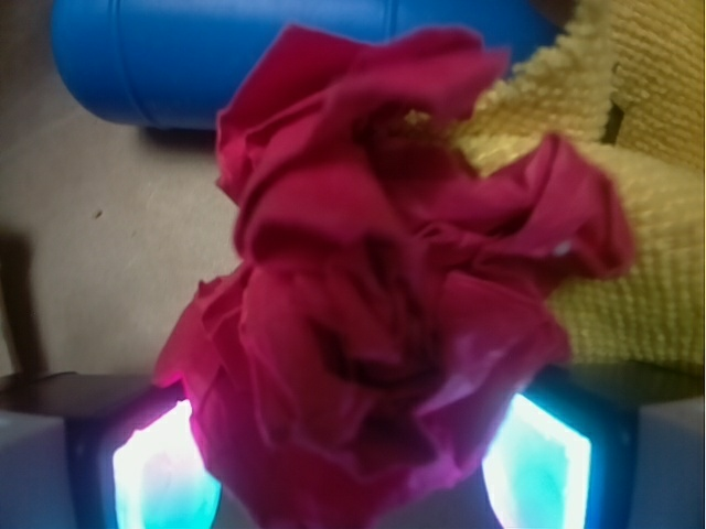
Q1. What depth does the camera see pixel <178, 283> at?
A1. 8.0 centimeters

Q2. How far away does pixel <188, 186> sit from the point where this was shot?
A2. 8.3 centimeters

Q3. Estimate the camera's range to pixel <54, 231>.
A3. 8.2 centimeters

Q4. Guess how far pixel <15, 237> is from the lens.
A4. 8.1 centimeters

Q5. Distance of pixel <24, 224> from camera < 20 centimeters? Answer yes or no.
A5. Yes

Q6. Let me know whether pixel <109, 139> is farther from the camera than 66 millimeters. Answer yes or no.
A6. Yes

